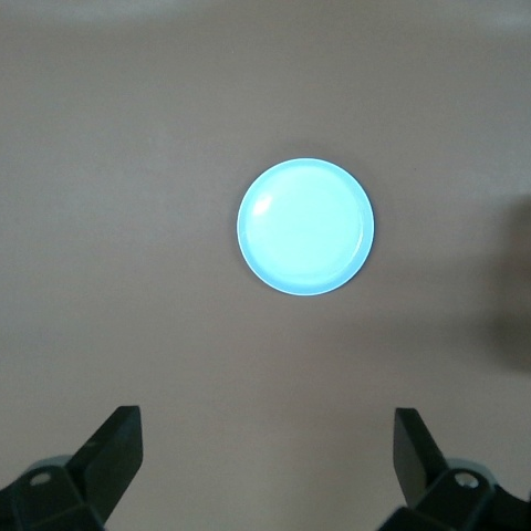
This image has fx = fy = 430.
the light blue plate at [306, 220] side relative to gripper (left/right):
right
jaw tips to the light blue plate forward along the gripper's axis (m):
0.44
